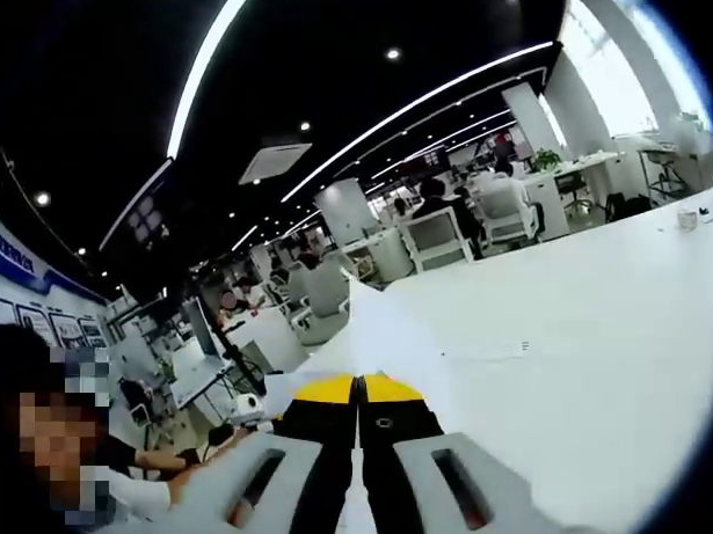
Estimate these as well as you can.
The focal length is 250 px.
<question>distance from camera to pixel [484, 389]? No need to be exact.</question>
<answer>roughly 22 centimetres</answer>
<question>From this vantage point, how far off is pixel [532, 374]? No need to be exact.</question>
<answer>roughly 19 centimetres</answer>
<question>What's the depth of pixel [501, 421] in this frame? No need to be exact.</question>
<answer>roughly 17 centimetres</answer>
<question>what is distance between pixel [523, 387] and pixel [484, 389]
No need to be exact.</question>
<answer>roughly 5 centimetres</answer>
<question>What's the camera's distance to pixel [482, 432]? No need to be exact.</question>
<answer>roughly 17 centimetres</answer>
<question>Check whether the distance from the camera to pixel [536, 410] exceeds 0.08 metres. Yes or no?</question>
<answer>yes</answer>
